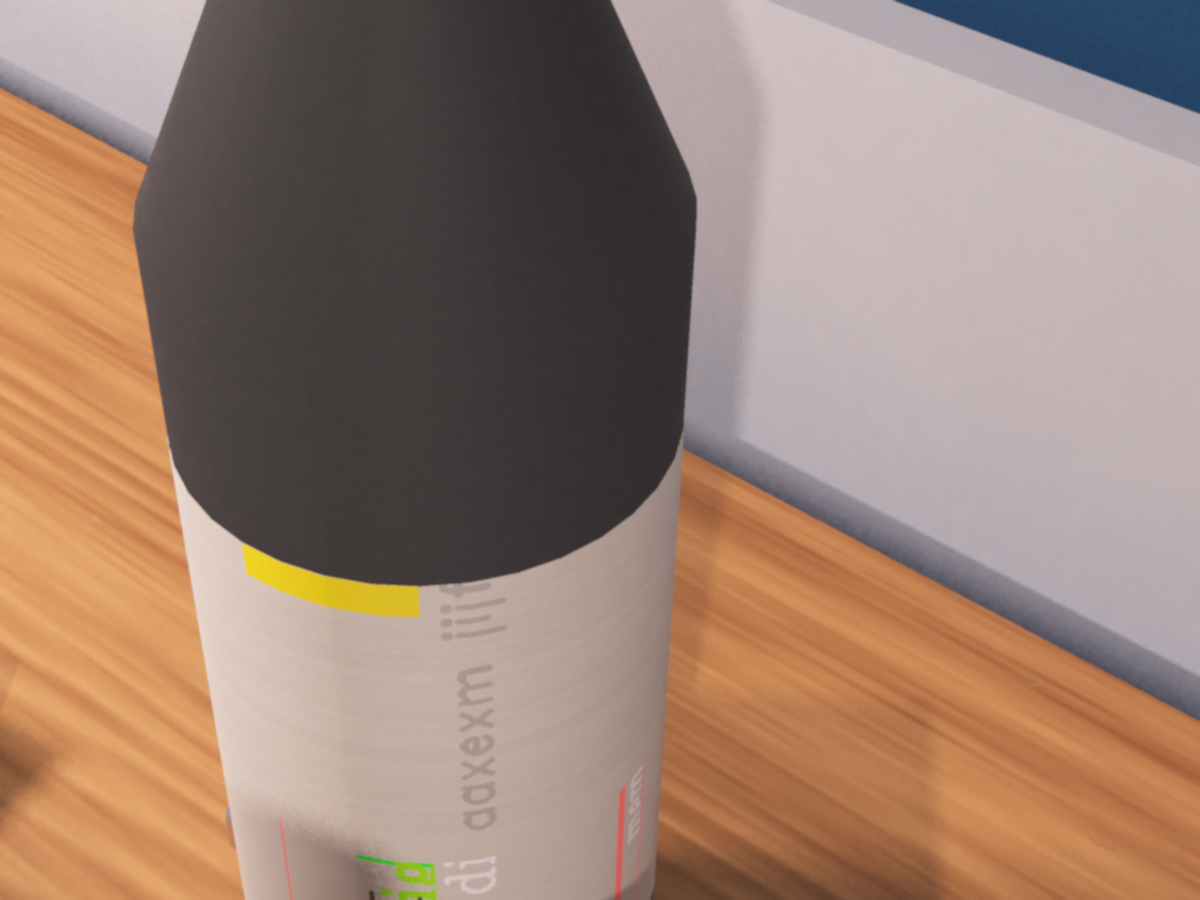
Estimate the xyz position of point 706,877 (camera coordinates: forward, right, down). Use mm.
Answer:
(401, 22, 90)

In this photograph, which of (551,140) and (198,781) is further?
(198,781)

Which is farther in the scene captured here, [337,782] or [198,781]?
[198,781]

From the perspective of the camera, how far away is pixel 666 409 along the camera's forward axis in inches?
10.33

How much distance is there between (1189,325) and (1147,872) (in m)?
0.121

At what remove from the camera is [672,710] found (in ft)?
1.431

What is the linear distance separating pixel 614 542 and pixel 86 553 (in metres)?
0.243

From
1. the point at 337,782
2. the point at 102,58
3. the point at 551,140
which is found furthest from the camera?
the point at 102,58

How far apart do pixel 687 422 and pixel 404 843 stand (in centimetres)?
28.1

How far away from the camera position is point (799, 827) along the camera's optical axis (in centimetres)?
41.2

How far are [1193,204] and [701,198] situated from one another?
139 mm

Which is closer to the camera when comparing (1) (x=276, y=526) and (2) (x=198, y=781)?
(1) (x=276, y=526)

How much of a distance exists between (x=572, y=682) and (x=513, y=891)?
4.5 centimetres

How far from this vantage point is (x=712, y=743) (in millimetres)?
429

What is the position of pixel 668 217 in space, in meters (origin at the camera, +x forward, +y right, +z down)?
(0.247, 0.009, -0.030)

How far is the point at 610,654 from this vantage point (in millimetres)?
280

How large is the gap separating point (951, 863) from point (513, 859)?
142 mm

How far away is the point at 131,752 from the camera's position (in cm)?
42.4

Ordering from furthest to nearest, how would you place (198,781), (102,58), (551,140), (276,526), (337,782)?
(102,58) > (198,781) > (337,782) > (276,526) > (551,140)

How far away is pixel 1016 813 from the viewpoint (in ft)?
1.365

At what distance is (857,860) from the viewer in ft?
1.331

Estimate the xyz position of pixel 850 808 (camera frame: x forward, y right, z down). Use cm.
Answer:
(41.6, 5.5, 7.8)

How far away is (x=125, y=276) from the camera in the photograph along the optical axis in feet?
1.829
